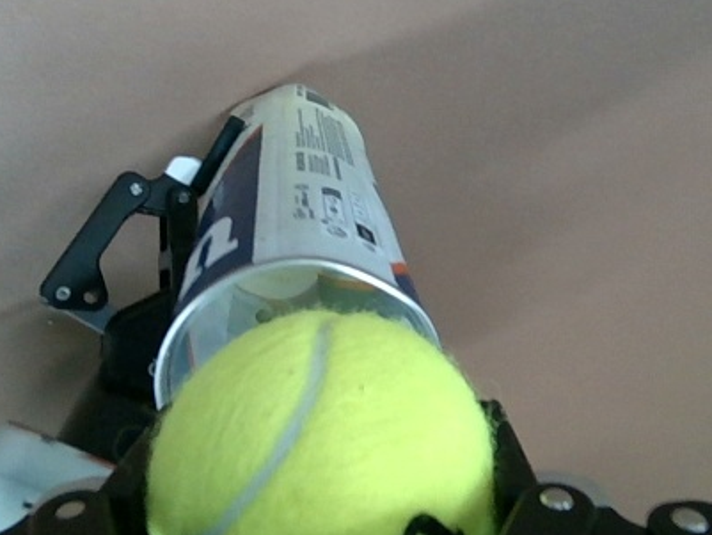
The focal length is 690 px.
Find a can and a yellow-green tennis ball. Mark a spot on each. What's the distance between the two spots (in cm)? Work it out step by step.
Can: pixel (295, 235), depth ≈ 17.8 cm
Yellow-green tennis ball: pixel (324, 463), depth ≈ 10.9 cm
Difference across the image ≈ 3.3 cm
Depth difference = 17.8 - 10.9 = 6.9 cm
Straight-line distance = sqrt(difference across the image^2 + depth difference^2) = sqrt(3.3^2 + 6.9^2) = 7.6 cm
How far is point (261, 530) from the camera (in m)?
0.107
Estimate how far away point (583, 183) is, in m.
0.403
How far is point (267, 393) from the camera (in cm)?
11.7
